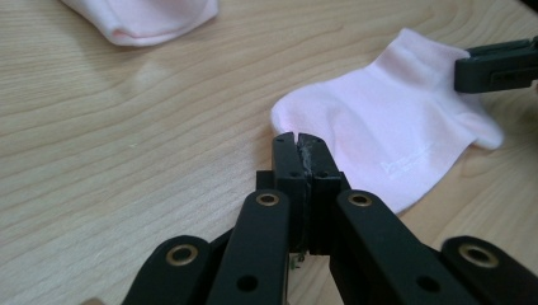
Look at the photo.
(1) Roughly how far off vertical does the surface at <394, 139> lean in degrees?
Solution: 89°
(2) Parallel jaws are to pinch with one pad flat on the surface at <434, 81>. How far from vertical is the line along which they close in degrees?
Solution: 34°
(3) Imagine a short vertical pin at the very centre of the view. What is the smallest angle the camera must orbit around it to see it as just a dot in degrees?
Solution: 35°
